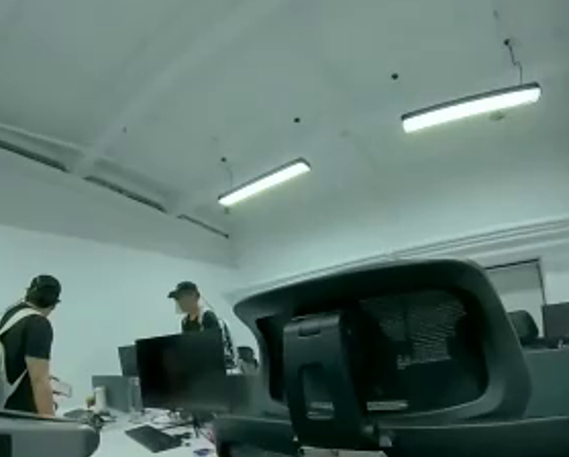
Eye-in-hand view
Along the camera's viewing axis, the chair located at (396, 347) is 0.27 meters out.
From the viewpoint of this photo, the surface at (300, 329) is 0.25 meters away.
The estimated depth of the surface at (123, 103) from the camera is 2.89 meters.
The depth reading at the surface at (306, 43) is 2.60 meters.
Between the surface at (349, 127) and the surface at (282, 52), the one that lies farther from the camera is the surface at (349, 127).
